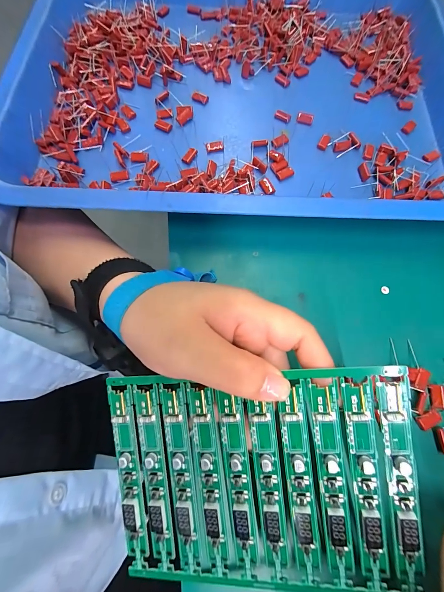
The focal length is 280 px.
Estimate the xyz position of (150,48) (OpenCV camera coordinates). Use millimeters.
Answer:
(-72, -261, 282)

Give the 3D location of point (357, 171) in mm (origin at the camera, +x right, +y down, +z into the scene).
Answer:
(130, -119, 248)

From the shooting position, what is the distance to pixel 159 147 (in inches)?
10.17

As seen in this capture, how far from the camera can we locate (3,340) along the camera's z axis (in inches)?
6.33

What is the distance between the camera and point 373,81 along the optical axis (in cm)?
27.5

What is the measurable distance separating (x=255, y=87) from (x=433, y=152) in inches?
7.47

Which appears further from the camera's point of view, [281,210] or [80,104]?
[80,104]

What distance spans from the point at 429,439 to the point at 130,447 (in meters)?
0.200

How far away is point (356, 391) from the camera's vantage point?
0.141m

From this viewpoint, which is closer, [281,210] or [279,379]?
[279,379]

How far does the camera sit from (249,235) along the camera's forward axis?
0.238 m

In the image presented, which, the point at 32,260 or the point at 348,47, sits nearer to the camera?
the point at 32,260

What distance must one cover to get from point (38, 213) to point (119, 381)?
0.178 meters

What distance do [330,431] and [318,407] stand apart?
0.013 meters

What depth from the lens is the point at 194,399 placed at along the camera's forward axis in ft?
0.540

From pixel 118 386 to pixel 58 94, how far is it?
28.6cm

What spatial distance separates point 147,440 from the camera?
0.574 feet

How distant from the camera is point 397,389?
136mm

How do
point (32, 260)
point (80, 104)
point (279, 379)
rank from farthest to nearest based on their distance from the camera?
point (80, 104) > point (32, 260) > point (279, 379)

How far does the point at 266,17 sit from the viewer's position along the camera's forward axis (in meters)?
0.294

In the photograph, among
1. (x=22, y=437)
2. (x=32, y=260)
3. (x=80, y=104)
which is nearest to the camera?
(x=22, y=437)

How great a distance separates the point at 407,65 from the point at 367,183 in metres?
0.162

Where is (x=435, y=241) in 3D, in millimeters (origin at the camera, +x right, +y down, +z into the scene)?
(193, -49, 234)
